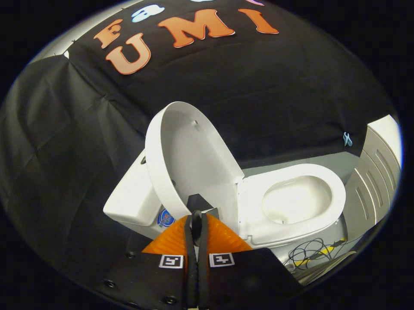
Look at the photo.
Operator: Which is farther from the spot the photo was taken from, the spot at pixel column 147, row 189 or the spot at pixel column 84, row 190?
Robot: The spot at pixel column 84, row 190.
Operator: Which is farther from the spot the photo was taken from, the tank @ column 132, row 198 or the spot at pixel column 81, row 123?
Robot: The spot at pixel column 81, row 123.
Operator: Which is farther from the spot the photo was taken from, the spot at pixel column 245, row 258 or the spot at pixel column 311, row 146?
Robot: The spot at pixel column 311, row 146.
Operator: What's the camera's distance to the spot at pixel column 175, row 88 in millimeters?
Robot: 828 mm.
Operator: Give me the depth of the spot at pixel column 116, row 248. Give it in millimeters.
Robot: 690 mm.
